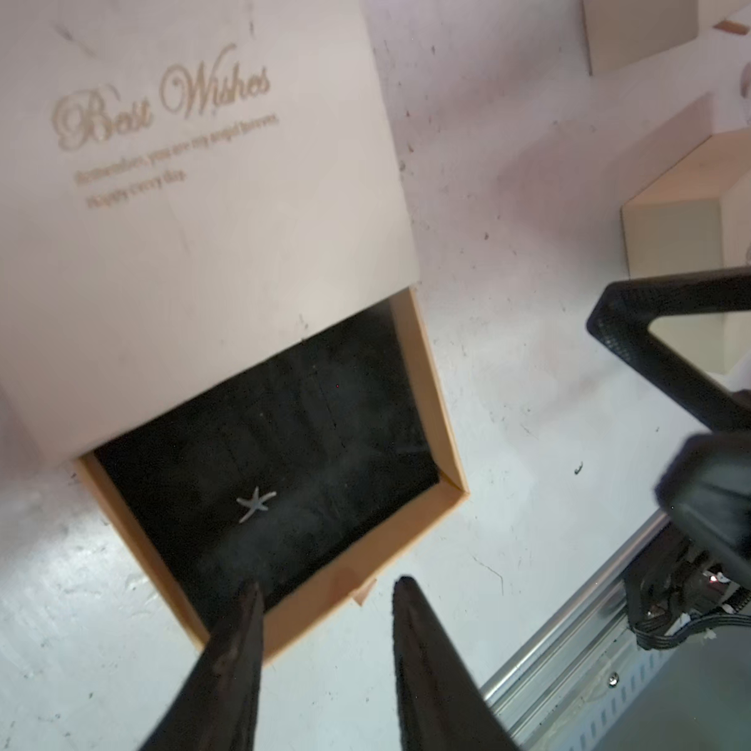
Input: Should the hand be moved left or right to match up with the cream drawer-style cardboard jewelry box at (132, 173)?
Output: Left
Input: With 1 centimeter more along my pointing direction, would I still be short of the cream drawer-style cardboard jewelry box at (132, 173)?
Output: Yes
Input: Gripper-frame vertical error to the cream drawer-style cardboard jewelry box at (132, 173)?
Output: 8.3 centimeters up
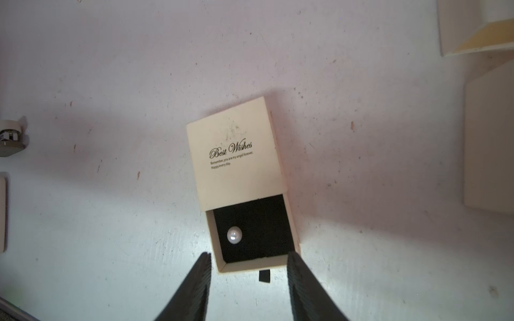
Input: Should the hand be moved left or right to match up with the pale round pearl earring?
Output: Left
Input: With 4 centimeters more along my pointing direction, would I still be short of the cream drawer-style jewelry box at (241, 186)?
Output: Yes
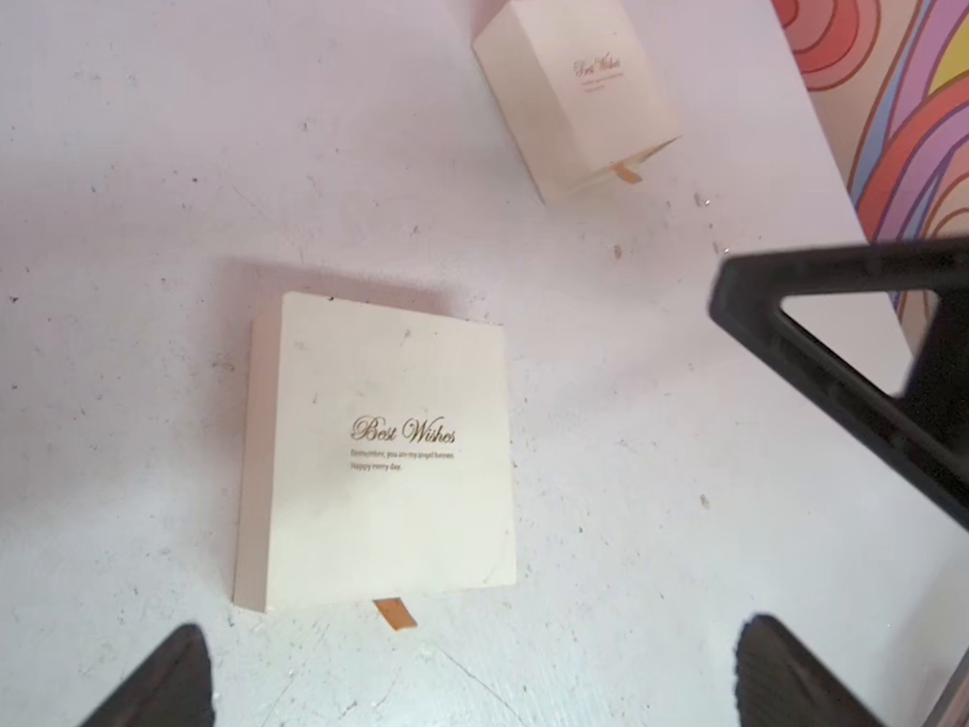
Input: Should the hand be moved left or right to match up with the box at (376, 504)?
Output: Left
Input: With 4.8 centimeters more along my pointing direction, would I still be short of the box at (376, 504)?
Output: Yes
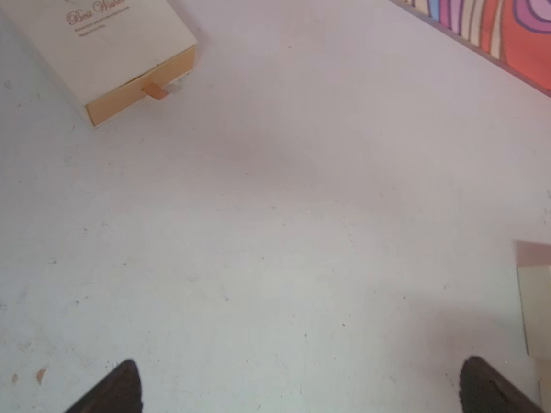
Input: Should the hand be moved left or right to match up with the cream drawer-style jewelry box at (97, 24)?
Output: Left
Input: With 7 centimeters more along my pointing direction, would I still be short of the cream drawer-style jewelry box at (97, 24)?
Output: Yes
